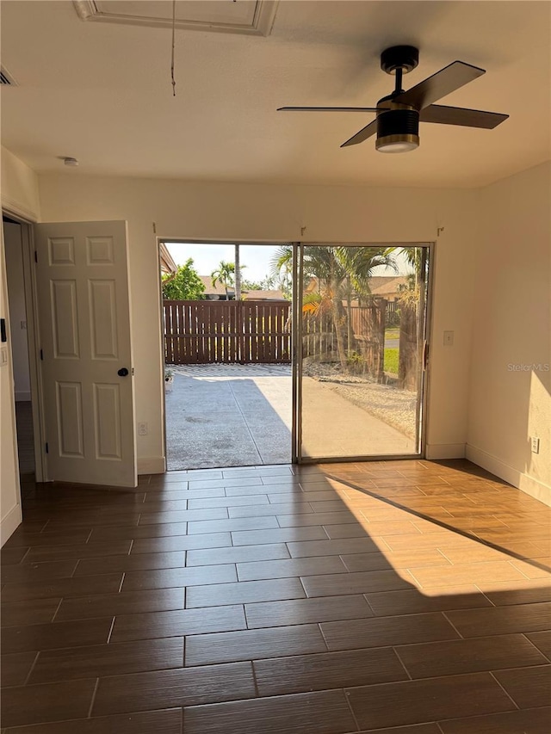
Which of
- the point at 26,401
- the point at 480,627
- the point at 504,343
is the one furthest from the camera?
the point at 26,401

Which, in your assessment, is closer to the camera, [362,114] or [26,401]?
[362,114]

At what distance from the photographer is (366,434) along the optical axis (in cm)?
451

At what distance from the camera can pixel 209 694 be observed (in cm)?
180

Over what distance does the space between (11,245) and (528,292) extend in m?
6.89

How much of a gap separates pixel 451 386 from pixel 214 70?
3.43 m

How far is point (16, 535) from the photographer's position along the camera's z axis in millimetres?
3010

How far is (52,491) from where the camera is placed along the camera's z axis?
374 centimetres

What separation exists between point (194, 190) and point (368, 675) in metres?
3.51

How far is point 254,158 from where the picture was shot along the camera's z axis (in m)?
3.28

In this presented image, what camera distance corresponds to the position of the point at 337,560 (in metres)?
2.73

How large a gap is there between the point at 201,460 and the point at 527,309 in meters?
3.05

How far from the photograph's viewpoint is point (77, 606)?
2320 mm

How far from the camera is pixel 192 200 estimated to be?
393 cm

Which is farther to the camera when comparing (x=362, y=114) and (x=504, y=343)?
(x=504, y=343)

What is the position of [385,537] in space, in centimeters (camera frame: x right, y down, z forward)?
(69, 107, 300)

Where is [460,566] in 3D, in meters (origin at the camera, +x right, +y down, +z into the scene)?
(1.04, 1.12, 2.68)

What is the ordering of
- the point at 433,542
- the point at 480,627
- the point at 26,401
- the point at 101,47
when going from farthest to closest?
the point at 26,401
the point at 433,542
the point at 480,627
the point at 101,47

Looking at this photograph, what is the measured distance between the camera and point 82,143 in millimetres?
2996

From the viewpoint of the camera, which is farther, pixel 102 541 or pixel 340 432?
pixel 340 432

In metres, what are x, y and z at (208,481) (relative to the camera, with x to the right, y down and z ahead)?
(-0.55, 0.94, 3.92)

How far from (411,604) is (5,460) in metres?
2.51

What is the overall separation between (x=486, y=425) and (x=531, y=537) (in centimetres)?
137
